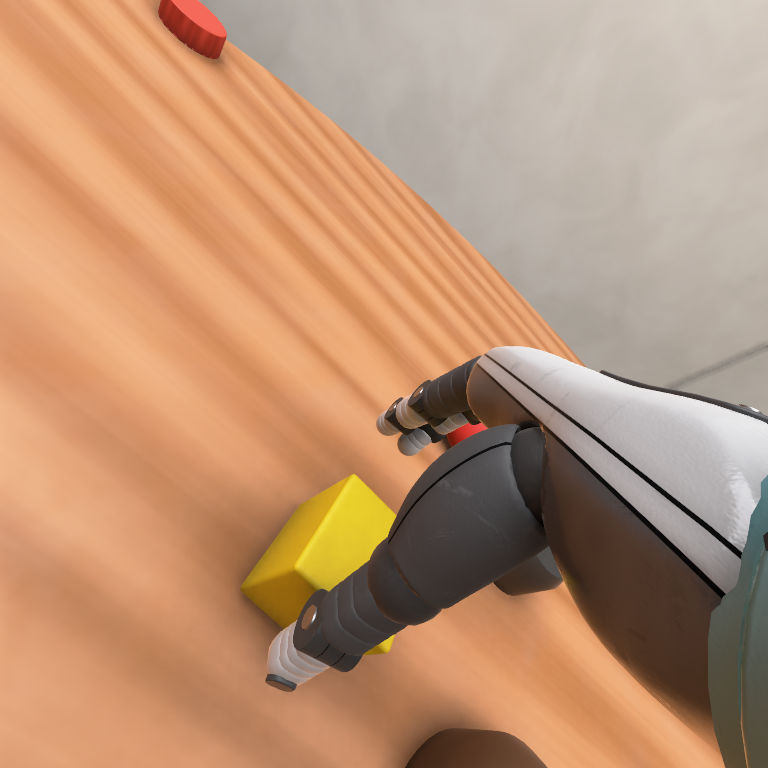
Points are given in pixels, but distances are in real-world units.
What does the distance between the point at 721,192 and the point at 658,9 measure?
0.792 meters

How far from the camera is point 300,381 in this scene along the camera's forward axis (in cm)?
24.7

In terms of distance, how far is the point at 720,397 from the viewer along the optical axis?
1.985 m

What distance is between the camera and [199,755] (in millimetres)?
132

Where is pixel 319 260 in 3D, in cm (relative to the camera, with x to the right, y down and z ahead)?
(-5.6, -10.7, 33.0)

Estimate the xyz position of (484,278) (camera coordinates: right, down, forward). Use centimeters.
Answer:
(16.0, -16.8, 60.6)

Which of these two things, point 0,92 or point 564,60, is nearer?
point 0,92

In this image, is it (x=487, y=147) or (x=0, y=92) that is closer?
(x=0, y=92)

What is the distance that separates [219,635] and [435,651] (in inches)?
4.81

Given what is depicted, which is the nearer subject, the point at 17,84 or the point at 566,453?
the point at 566,453

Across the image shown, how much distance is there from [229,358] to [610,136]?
7.272 feet

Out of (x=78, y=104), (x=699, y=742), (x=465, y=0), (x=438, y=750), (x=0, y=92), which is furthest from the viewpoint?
(x=465, y=0)

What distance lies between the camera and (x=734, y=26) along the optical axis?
57.76 inches

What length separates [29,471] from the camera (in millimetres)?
140

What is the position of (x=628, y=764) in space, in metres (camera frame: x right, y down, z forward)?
(0.172, 0.268, 0.268)

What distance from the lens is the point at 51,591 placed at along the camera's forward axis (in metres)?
0.128

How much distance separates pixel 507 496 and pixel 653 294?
97.68 inches

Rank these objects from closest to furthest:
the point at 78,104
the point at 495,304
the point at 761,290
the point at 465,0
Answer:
the point at 78,104, the point at 495,304, the point at 465,0, the point at 761,290

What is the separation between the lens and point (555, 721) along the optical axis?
0.802 feet

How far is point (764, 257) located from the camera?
1.813 m

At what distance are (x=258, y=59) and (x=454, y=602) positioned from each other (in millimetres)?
2749

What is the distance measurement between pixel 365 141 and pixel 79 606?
2422mm

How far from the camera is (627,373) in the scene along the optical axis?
2.323 m
